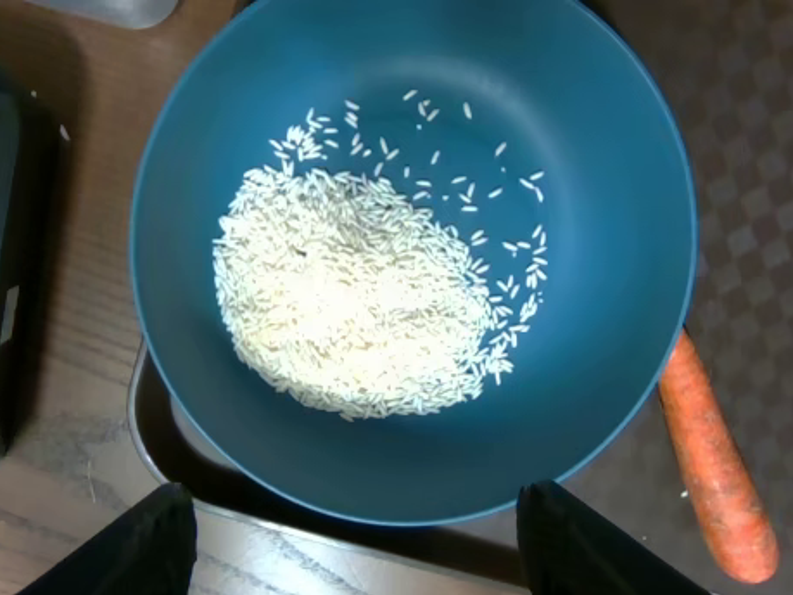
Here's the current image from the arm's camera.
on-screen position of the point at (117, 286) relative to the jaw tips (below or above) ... above
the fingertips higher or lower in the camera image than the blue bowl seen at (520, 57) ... lower
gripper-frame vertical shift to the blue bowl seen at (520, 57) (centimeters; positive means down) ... -6.6
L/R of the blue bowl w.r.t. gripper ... right
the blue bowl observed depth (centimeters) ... 21.3
